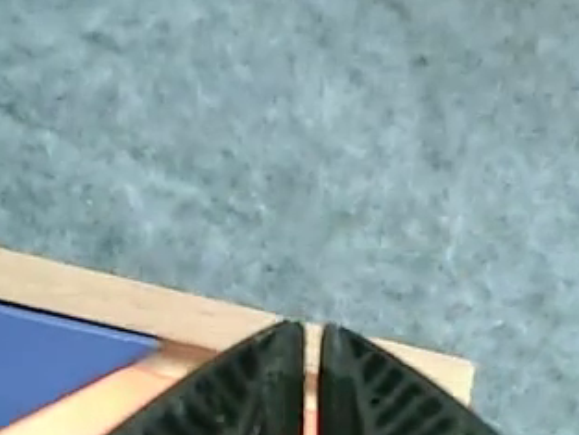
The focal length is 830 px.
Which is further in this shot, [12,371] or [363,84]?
[363,84]

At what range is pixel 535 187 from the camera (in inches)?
7.41

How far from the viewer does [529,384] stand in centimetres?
18.1

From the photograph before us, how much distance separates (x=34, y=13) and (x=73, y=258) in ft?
0.18

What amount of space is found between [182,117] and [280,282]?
42mm

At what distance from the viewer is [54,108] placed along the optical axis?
183mm

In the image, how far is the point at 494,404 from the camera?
180mm

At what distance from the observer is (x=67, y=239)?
0.586 ft

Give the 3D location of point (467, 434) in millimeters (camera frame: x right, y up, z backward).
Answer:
(21, -26, -99)

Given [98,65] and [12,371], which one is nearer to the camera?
[12,371]

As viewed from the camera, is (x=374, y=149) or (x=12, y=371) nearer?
(x=12, y=371)

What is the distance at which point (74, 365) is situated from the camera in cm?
16.6

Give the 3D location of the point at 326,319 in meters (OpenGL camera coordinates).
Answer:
(0.008, -0.022, -0.180)

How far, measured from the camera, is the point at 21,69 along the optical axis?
184mm

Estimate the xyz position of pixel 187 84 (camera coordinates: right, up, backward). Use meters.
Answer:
(-0.022, 0.030, -0.186)

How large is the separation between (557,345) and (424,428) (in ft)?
0.31

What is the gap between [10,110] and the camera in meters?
0.18

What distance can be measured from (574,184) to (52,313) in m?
0.12

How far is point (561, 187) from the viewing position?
7.43 inches

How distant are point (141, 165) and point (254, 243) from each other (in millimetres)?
29

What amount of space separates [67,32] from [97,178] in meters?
0.03
